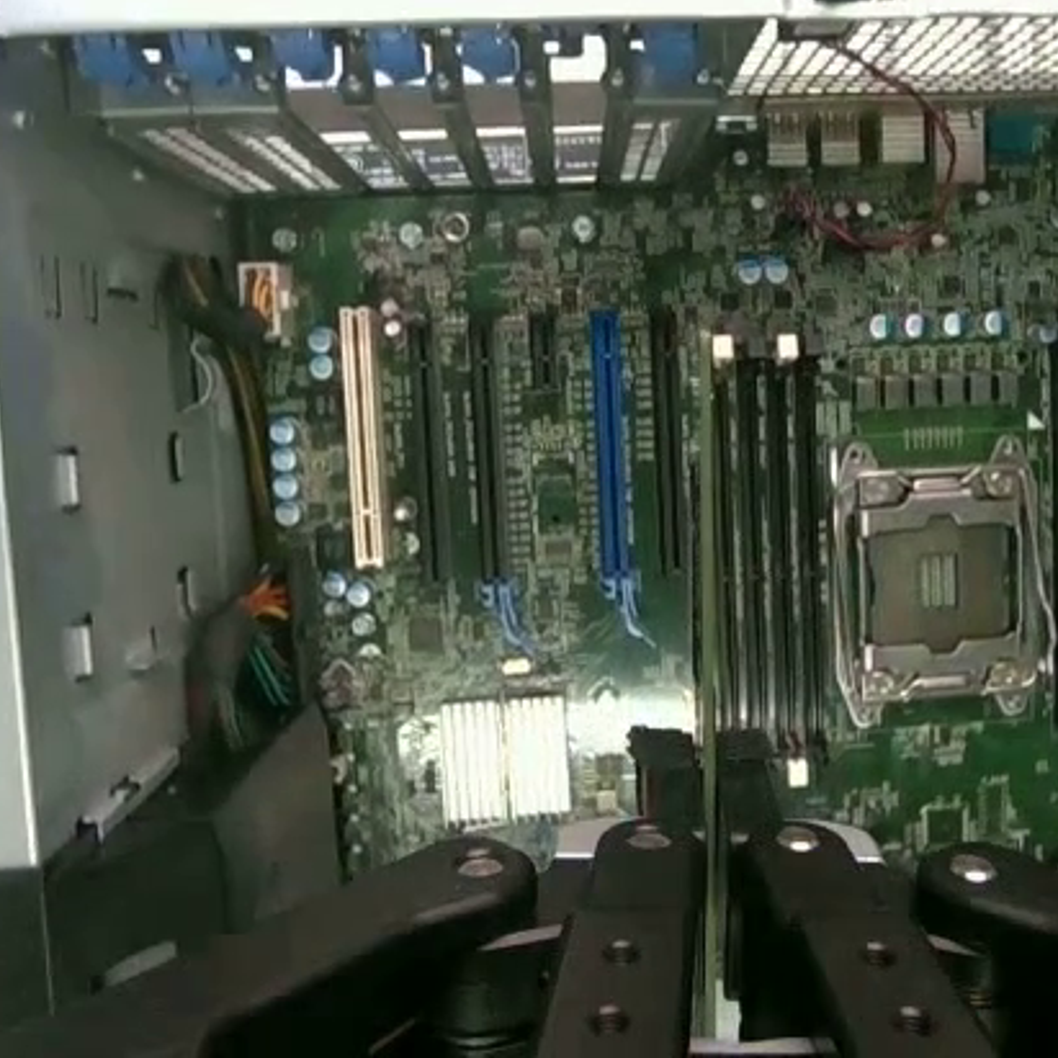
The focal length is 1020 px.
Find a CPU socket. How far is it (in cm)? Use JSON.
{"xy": [938, 575], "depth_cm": 36.7}
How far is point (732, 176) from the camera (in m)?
0.354
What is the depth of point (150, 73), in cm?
22.8
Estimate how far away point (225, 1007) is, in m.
0.076
